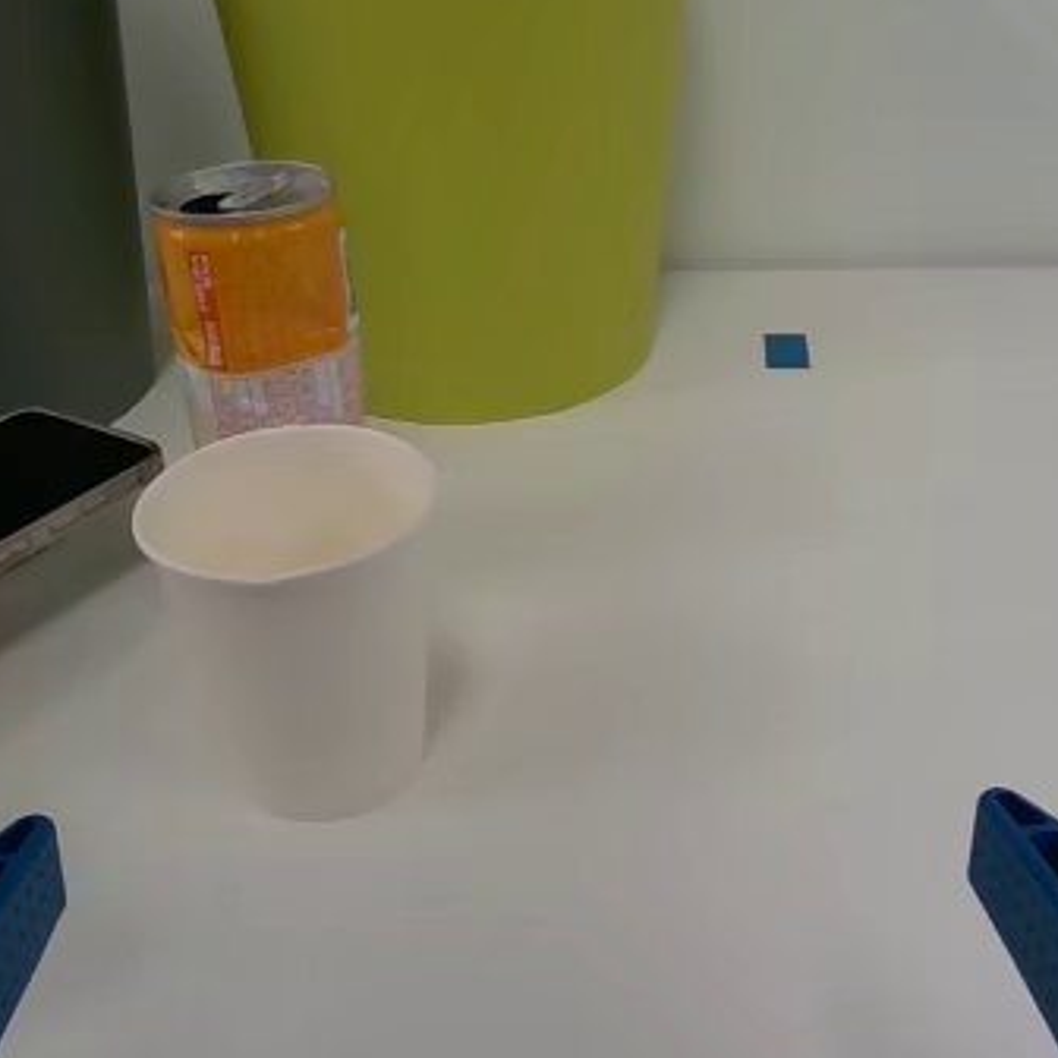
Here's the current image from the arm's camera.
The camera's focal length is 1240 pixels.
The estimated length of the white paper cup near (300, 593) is 0.098 m.
